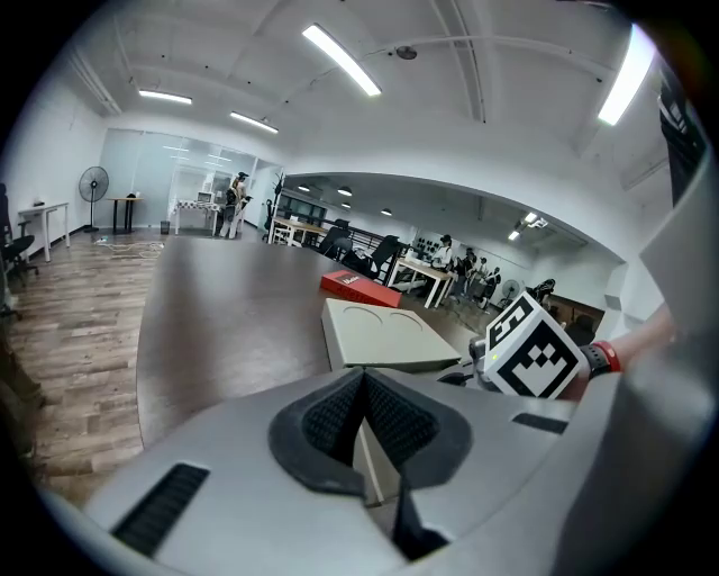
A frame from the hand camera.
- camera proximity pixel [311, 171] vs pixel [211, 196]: Pixel [211, 196].
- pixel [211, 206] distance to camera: 2.86 m.
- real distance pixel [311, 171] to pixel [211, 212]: 2.72 m.
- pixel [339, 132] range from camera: 3.13 m.
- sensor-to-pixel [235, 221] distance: 3.46 m.
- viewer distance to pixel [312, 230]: 3.11 m.
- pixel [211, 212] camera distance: 3.16 m.
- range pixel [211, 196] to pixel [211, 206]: 0.26 m.
